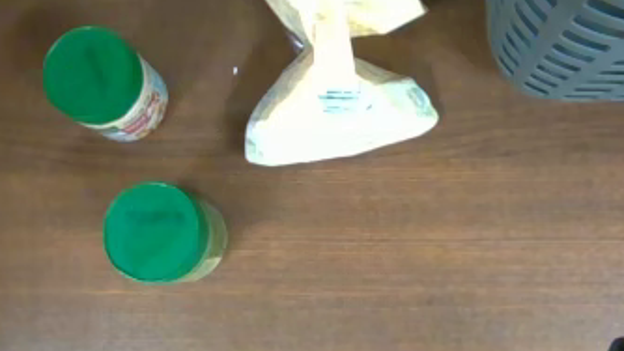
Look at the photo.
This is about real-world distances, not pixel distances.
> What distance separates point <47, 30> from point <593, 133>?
about 44.8 cm
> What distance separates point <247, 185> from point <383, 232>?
about 11.0 cm
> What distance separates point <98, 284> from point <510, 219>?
about 31.8 cm
